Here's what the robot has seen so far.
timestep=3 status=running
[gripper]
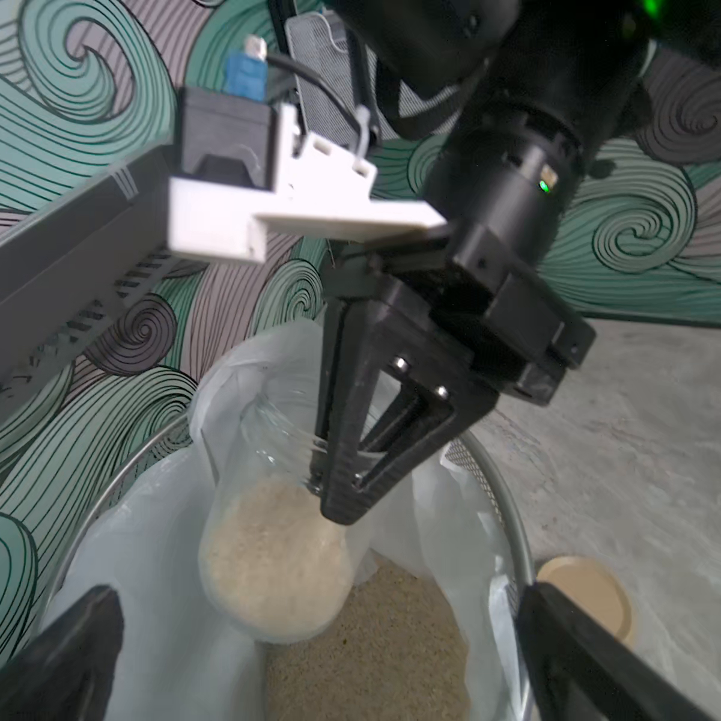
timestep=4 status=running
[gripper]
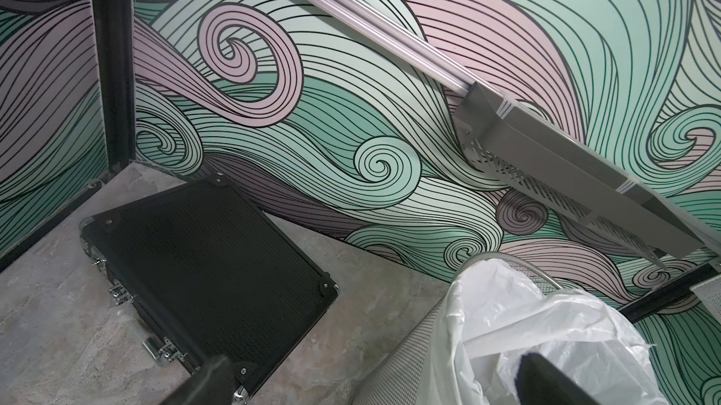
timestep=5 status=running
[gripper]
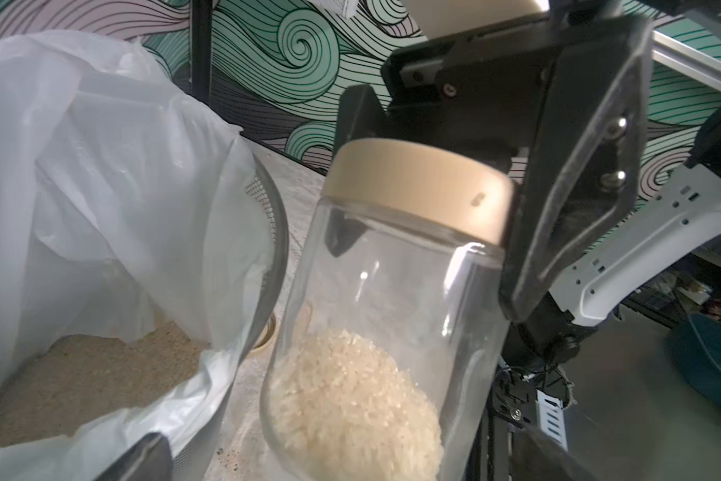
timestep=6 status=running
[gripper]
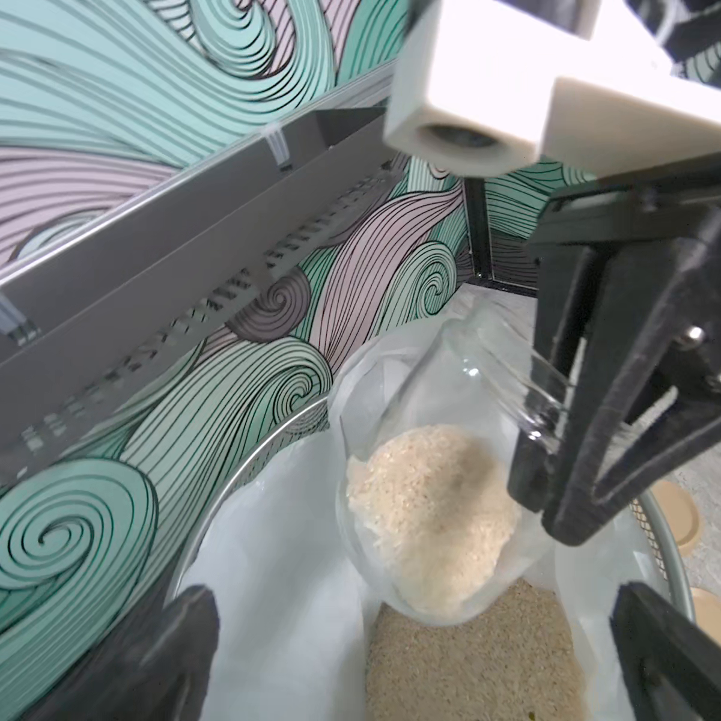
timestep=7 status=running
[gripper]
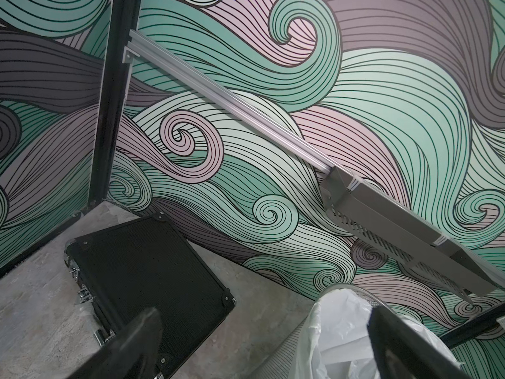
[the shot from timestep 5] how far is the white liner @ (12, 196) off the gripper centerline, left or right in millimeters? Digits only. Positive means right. -228
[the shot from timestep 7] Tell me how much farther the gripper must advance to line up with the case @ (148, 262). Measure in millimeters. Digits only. 275
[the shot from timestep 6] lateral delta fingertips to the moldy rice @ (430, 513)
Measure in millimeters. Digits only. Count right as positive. +7
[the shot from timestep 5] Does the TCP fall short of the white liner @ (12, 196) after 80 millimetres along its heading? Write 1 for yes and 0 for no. 1
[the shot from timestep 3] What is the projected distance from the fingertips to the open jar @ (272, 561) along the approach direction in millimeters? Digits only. 75
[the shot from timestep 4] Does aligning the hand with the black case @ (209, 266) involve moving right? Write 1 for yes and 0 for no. 0
